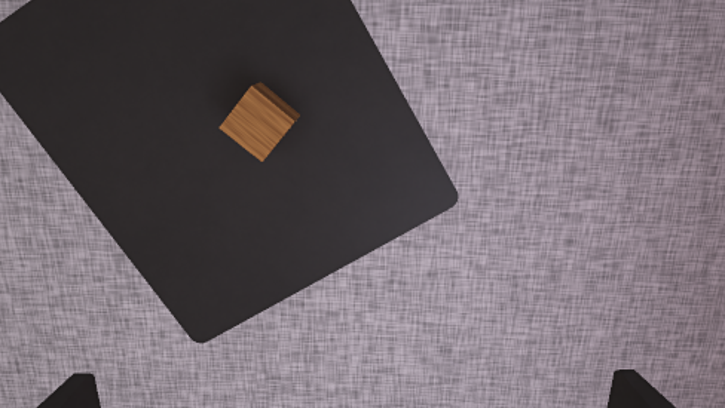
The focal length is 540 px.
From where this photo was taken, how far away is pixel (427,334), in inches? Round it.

About 18 in

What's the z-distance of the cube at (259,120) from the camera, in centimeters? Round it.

About 37 cm

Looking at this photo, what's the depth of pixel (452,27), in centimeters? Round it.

About 39 cm

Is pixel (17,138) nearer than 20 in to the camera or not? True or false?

True

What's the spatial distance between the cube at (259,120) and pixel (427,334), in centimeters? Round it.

About 23 cm

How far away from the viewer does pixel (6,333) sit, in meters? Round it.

About 0.46 m

